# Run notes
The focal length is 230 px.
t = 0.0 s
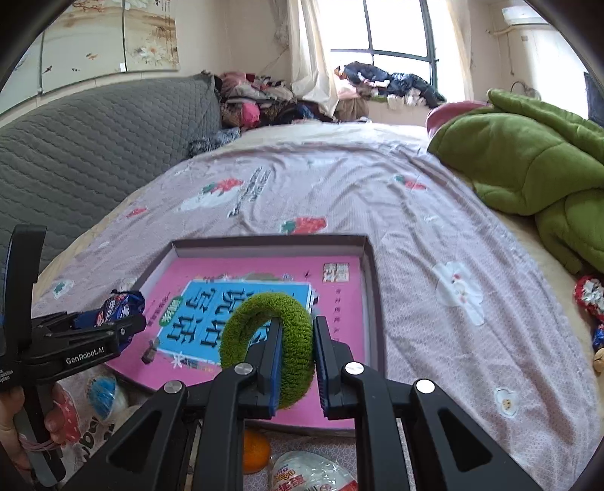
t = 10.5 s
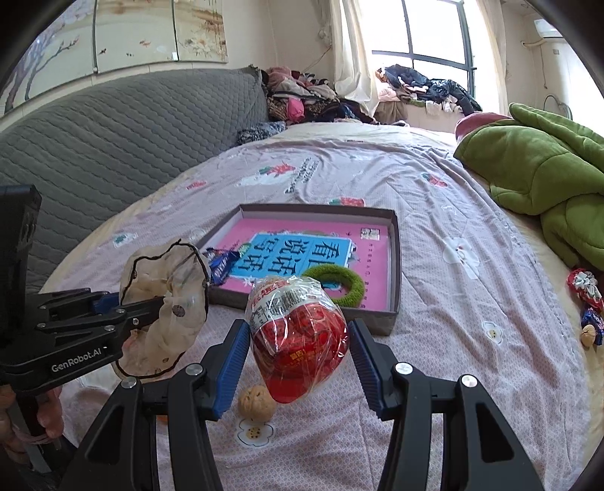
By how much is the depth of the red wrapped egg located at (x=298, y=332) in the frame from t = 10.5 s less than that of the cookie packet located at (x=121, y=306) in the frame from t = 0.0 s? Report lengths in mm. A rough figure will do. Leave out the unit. 70
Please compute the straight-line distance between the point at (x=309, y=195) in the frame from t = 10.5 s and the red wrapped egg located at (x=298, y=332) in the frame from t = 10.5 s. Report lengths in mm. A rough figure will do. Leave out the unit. 440
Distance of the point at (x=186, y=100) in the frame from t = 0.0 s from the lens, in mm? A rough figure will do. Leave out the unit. 1046
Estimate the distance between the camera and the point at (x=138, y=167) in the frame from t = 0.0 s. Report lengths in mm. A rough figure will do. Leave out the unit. 784
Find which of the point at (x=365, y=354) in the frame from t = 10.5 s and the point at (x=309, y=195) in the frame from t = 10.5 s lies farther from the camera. point at (x=309, y=195) in the frame from t = 10.5 s
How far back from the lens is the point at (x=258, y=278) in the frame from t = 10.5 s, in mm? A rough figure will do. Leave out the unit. 312
